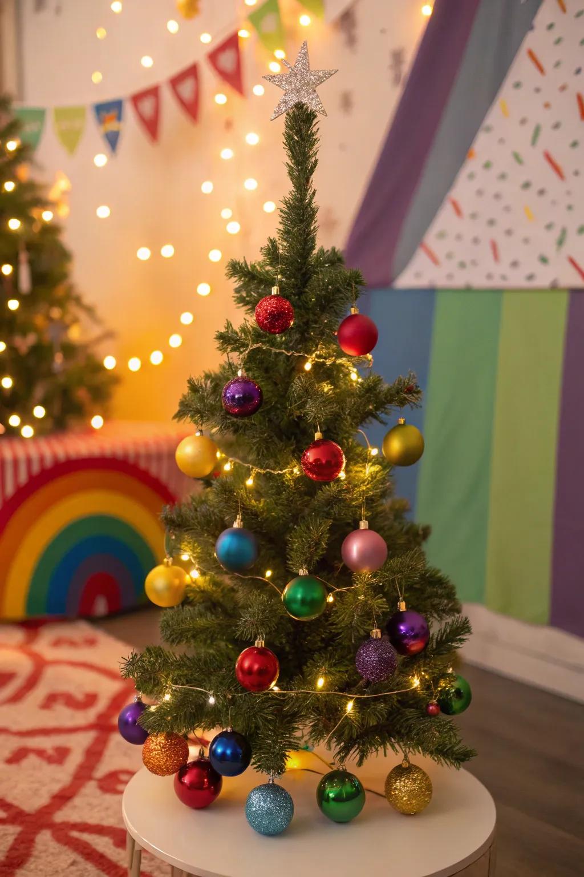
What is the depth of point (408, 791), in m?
1.171
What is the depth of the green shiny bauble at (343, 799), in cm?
114.1
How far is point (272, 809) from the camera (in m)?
1.109
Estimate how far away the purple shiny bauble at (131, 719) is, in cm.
128.5
